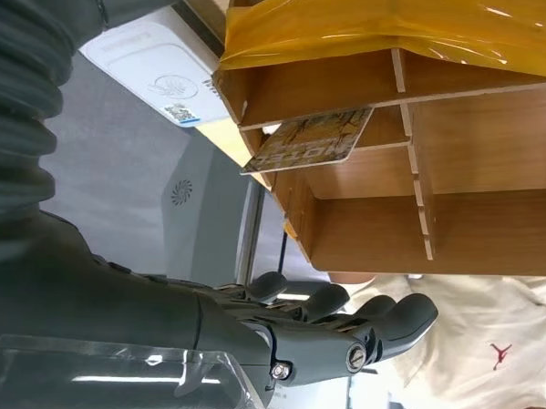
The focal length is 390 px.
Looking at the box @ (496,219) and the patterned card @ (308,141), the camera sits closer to the patterned card.
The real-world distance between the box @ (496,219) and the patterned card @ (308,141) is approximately 16.8 cm.
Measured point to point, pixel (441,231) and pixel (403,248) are 3.1 cm apart.
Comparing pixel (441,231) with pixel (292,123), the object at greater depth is pixel (441,231).
